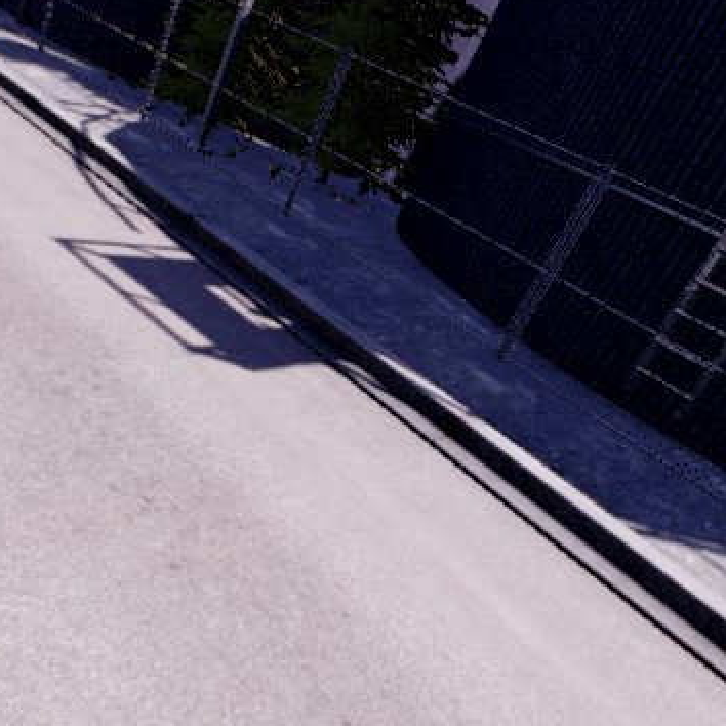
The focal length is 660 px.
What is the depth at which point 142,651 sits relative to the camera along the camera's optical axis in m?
3.14

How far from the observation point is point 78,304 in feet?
19.9

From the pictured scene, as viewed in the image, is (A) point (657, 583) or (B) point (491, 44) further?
(B) point (491, 44)

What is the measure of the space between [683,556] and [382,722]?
5143 mm

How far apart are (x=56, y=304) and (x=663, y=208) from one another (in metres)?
8.93

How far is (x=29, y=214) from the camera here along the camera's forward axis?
7.50m

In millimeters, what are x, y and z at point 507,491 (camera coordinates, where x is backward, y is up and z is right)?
(-6399, -1256, 1386)

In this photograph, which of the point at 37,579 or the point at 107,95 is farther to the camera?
the point at 107,95

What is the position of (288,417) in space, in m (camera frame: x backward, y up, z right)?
(-5.92, -0.50, -0.69)

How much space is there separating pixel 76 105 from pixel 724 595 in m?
15.3

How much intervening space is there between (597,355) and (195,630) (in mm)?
9214

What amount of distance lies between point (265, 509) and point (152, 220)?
19.8ft

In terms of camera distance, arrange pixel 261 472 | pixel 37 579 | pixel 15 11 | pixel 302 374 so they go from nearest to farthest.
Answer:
pixel 37 579
pixel 261 472
pixel 302 374
pixel 15 11

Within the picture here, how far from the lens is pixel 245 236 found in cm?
1082

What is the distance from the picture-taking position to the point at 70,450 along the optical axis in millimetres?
4209

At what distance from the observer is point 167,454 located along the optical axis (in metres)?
4.63

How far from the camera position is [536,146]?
12.3 meters

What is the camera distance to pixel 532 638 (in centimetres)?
462

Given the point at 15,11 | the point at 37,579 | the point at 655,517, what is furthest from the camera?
the point at 15,11

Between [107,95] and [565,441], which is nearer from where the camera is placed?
[565,441]

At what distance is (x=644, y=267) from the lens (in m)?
10.7

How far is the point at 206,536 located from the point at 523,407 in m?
5.78

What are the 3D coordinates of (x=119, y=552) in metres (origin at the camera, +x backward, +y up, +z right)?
(-3.63, -1.08, -1.38)
